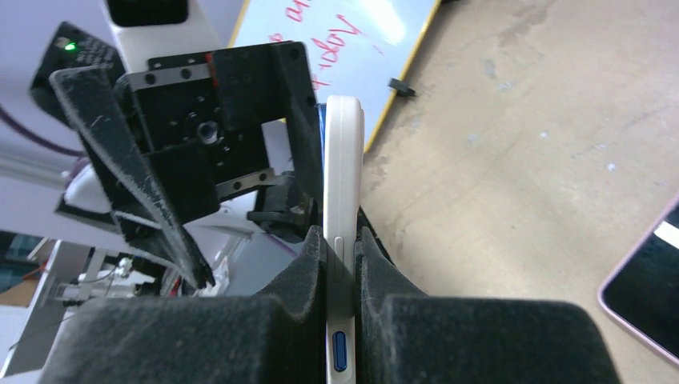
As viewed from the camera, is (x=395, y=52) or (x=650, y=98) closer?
(x=650, y=98)

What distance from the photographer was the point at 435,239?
412mm

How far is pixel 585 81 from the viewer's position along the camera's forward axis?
1.067ft

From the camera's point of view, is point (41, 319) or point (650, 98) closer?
point (650, 98)

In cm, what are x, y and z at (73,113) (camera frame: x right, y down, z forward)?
(-13.0, -4.0, 16.3)

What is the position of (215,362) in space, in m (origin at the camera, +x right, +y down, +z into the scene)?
(-0.012, 0.015, 0.031)

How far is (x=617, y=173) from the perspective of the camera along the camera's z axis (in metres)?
0.28

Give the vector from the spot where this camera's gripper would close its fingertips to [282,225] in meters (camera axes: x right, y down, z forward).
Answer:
(-0.082, 0.021, 0.305)

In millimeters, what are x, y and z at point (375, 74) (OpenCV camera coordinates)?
(44, -187, 524)

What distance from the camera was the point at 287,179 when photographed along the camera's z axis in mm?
469

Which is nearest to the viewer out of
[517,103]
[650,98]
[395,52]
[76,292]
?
[650,98]

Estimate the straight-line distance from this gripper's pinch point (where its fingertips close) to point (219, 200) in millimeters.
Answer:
121

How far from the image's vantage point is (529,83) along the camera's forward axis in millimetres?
372

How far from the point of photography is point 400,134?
1.713 ft

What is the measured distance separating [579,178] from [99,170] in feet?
1.18

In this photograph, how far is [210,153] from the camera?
0.763ft

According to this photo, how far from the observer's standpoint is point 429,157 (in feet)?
1.51

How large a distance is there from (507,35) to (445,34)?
0.11 m

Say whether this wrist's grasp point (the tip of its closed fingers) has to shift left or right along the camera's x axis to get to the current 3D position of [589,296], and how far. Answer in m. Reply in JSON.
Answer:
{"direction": "right", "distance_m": 0.195}

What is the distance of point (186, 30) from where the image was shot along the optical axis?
0.684ft

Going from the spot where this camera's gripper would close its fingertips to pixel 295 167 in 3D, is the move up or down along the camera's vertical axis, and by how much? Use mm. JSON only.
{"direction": "up", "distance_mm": 36}

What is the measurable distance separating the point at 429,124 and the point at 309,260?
415 mm

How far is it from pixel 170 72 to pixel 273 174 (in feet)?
0.31

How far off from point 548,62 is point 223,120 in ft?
1.10

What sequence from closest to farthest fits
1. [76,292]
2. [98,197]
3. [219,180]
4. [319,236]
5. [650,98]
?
[319,236], [219,180], [650,98], [98,197], [76,292]

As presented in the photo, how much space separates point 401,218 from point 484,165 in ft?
0.43

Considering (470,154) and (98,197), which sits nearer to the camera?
(470,154)
